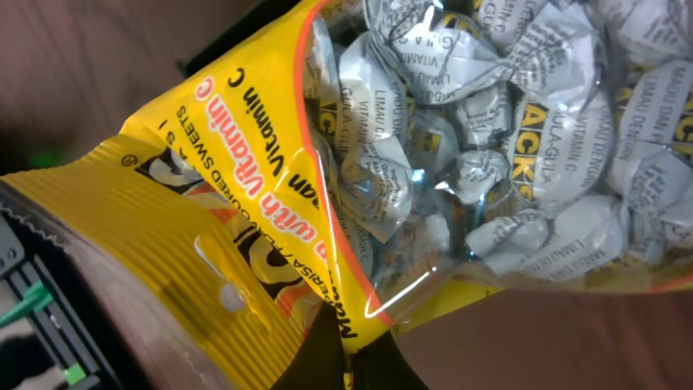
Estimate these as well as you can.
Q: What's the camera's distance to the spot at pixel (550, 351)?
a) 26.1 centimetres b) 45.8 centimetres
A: a) 26.1 centimetres
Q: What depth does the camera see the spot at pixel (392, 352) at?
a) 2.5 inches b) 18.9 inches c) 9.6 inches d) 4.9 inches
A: a) 2.5 inches
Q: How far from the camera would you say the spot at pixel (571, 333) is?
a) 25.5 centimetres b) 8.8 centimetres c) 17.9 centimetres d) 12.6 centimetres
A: a) 25.5 centimetres
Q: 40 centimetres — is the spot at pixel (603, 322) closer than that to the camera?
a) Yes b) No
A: a) Yes
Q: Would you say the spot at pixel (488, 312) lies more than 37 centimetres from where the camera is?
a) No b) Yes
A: a) No
